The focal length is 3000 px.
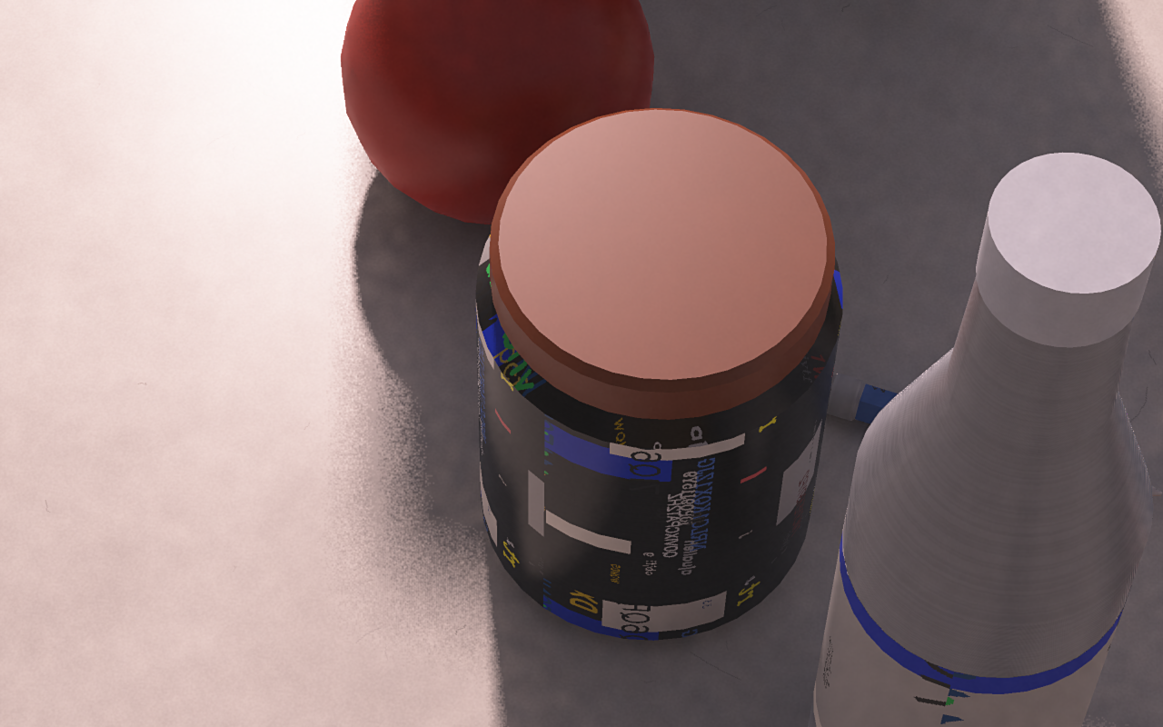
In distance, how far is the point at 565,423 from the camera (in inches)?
25.79

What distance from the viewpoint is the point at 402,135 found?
29.73 inches

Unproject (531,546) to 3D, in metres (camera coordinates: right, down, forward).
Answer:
(-0.012, 0.043, 0.713)

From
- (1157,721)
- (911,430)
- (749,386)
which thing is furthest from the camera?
(1157,721)

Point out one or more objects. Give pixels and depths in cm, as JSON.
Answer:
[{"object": "bottle", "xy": [1003, 479], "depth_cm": 56.2}]

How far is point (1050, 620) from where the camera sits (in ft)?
1.92

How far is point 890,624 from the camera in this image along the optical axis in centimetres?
60.4

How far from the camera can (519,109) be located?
74.5 centimetres

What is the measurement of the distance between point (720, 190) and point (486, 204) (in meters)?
0.11

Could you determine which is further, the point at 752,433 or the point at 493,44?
the point at 493,44

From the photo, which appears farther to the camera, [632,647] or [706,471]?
[632,647]

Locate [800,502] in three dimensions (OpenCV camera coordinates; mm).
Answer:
(52, 33, 713)

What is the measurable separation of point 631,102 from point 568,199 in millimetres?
106

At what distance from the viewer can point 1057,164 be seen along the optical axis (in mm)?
528

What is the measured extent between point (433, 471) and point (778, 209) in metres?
0.14

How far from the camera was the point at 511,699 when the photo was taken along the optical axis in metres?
0.73

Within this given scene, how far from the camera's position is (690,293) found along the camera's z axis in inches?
25.60

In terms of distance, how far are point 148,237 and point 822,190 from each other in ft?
0.59
